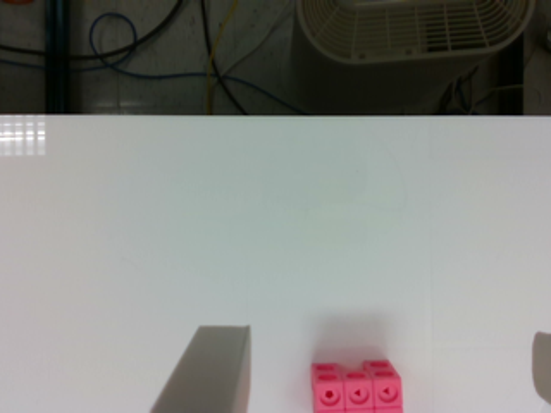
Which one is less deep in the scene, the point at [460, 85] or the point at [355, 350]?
The point at [355, 350]
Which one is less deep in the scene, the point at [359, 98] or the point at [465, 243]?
The point at [465, 243]
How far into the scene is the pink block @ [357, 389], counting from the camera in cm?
36.4 cm
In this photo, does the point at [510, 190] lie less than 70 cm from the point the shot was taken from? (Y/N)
Y
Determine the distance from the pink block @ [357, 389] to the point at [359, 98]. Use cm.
91.4 cm
